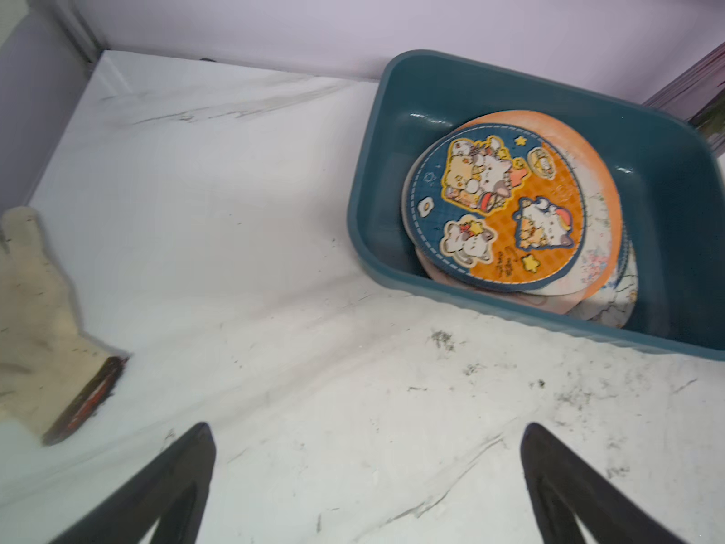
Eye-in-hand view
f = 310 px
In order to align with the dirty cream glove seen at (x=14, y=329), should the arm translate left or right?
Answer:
left
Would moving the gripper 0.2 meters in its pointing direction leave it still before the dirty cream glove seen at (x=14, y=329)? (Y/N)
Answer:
N
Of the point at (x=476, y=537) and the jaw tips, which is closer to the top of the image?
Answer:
the jaw tips
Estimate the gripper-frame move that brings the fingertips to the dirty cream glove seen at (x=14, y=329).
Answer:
left by 0.292 meters / down by 0.065 meters / forward by 0.137 meters
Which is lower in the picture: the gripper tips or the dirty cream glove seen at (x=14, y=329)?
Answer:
the gripper tips
